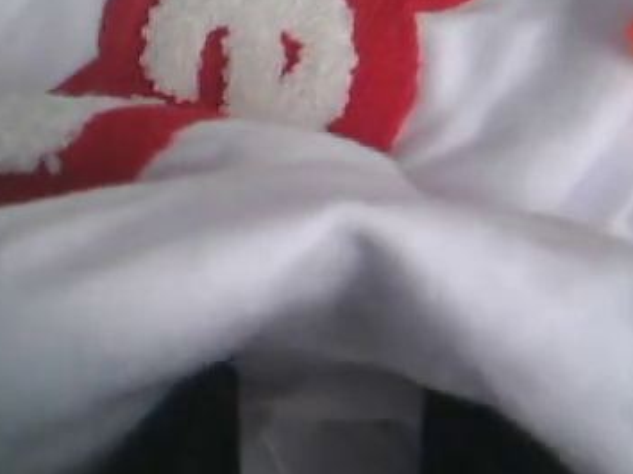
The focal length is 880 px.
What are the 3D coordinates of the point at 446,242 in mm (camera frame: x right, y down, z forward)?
(15, 1, 99)

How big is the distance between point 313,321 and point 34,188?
4.7cm

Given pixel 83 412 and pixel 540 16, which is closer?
pixel 83 412

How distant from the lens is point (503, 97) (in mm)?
156

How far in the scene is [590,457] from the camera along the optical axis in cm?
9.8

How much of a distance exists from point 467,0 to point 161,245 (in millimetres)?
89

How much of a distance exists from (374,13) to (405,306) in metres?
0.080

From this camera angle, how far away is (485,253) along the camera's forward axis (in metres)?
0.100

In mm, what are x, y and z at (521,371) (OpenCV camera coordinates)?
(22, 15, 97)

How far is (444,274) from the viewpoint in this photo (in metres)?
0.098

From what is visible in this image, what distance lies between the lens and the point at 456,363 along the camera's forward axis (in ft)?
0.327

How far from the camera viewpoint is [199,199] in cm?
10.7

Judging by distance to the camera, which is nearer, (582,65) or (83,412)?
(83,412)

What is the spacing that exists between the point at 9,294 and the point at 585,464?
2.61 inches

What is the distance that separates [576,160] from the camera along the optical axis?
0.493 feet

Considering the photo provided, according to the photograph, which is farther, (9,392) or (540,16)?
(540,16)

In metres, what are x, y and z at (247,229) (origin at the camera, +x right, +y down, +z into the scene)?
(-0.008, -0.001, 0.102)

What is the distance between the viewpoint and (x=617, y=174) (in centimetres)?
15.2

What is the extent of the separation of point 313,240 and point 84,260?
0.087 feet

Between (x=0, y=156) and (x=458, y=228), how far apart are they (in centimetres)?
6.7

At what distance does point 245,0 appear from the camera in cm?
16.9
